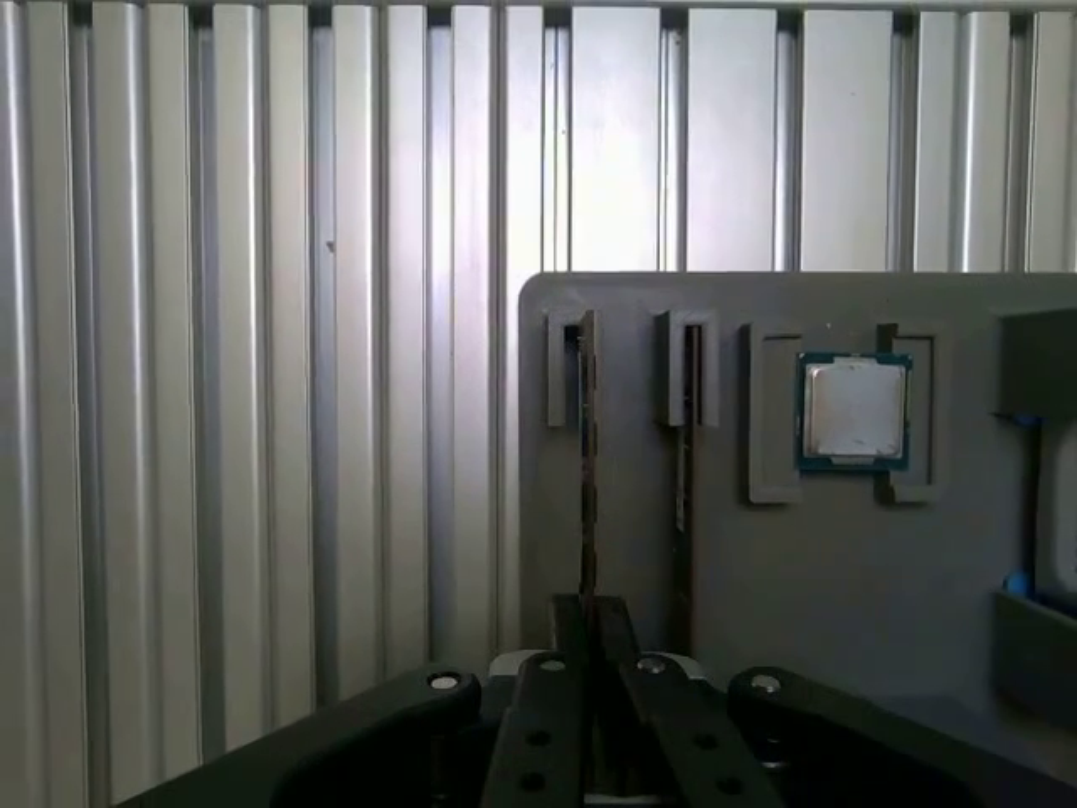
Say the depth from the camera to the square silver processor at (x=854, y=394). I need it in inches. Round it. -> 8 in
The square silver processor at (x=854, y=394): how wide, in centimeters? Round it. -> 3 cm
